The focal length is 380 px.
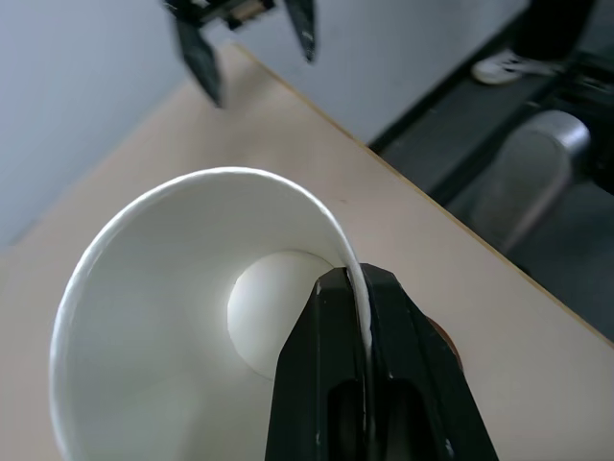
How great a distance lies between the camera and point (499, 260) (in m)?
0.28

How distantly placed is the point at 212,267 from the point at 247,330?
1.14 inches

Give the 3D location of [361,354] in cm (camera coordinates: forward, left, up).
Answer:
(6.3, -0.9, -2.0)

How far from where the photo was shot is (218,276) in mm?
133

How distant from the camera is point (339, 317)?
0.222ft

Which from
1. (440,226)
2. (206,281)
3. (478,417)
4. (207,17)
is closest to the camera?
(478,417)

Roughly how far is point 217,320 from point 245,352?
0.052 ft

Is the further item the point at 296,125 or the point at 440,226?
the point at 296,125

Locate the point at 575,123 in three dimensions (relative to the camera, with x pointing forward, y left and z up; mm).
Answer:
(405, -291, 118)

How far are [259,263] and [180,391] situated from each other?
5.0 cm

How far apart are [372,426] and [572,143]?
0.46 metres

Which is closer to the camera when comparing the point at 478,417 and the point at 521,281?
the point at 478,417

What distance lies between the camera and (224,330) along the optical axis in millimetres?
139

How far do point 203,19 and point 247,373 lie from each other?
0.698 feet

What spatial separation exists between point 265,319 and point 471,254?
213mm

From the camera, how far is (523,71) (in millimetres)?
1019

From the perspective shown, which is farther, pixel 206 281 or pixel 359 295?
pixel 206 281

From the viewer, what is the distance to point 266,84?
45.2 cm

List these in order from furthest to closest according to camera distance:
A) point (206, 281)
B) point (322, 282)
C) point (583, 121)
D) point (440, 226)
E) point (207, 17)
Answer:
point (583, 121) → point (440, 226) → point (207, 17) → point (206, 281) → point (322, 282)

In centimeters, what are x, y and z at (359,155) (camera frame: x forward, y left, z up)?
(37.0, -5.1, 7.5)

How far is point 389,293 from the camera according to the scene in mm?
71

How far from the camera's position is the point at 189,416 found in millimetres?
105

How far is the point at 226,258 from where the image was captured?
0.426 feet
